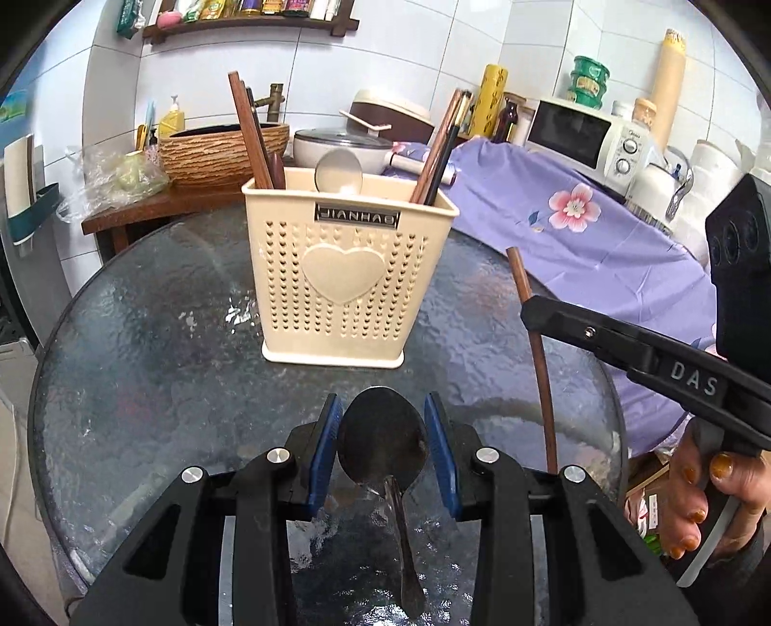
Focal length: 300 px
the beige perforated utensil holder width, estimated: 13 cm
depth to the purple floral cloth: 63 cm
camera-nearest of the spoon at (381, 437) and the beige perforated utensil holder: The spoon
